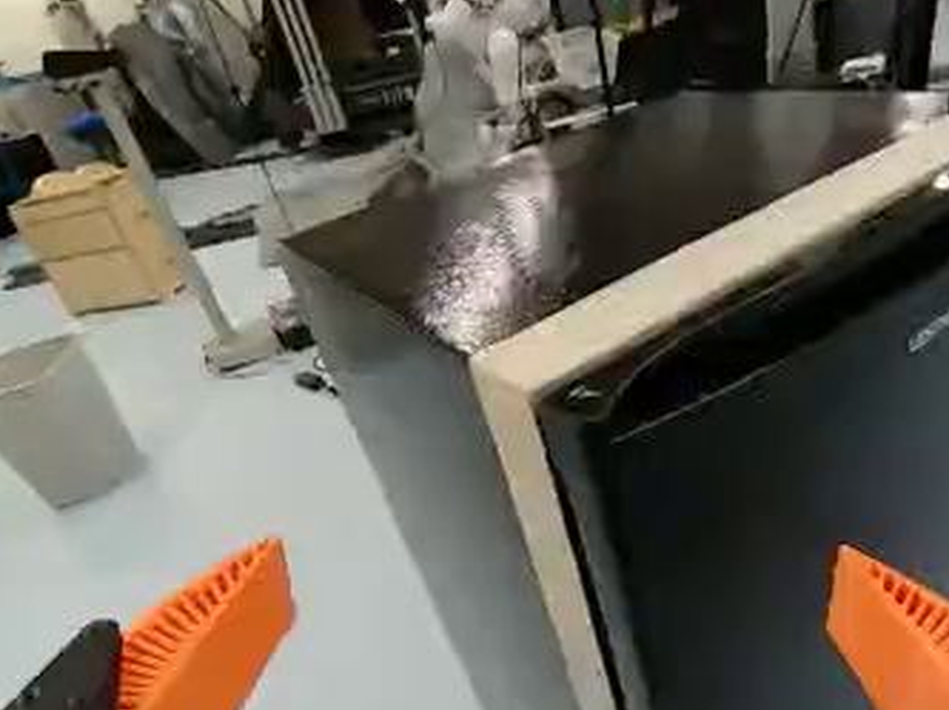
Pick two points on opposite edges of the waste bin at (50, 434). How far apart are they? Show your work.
Real span ≈ 42.3 cm
Opposite edges: (7, 351), (85, 500)
Apparent span = √((85 − 7)² + (500 − 351)²) = 168 px
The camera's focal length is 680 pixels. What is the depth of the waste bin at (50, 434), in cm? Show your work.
Depth = focal length × real span / apparent span = 680 × 42.3 / 168 = 171.2 cm
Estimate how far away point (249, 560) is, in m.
0.16
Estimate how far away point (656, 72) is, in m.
2.63
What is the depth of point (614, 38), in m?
2.29
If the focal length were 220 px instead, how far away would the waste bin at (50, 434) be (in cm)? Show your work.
Depth = focal length × real span / apparent span = 220 × 42.3 / 168 = 55.4 cm
